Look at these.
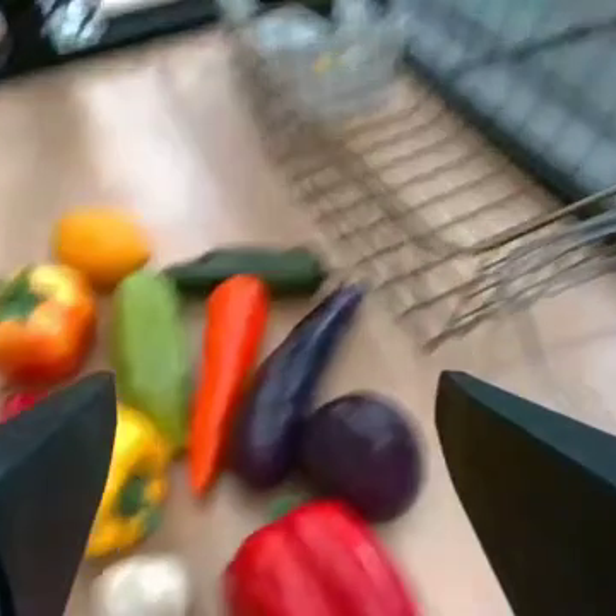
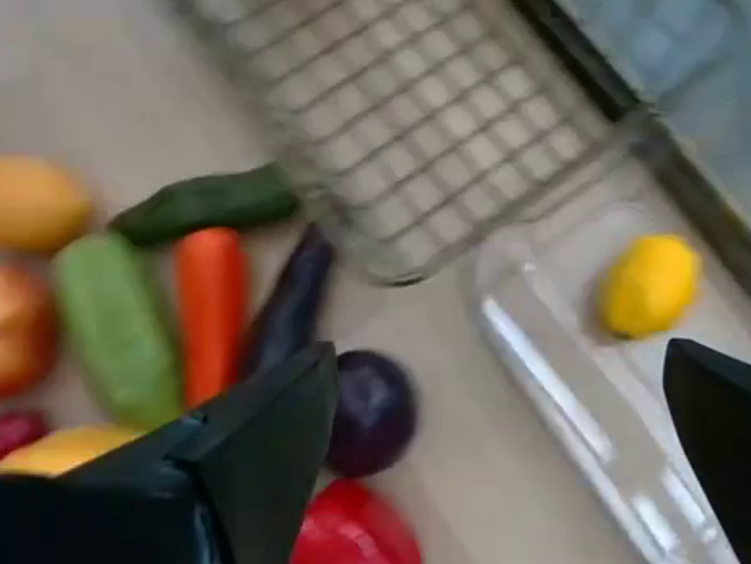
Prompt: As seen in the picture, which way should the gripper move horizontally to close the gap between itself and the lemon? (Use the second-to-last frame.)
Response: left

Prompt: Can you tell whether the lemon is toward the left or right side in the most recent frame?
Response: right

